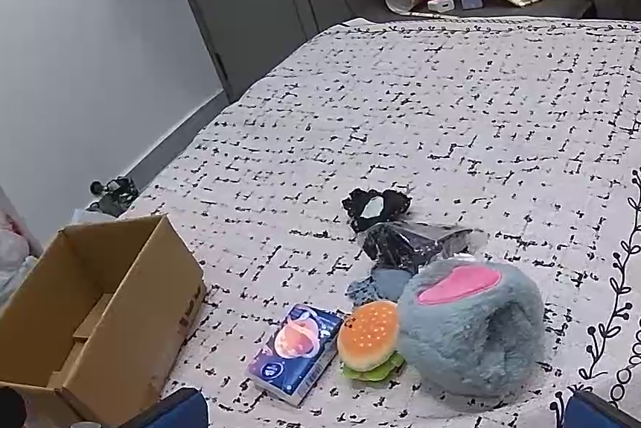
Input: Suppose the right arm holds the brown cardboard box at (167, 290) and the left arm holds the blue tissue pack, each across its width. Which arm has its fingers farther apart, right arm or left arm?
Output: Right arm.
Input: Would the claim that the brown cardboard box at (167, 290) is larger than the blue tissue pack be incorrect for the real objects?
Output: No.
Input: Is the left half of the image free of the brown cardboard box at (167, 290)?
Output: No.
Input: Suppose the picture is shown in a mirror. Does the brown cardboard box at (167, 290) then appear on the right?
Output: Yes.
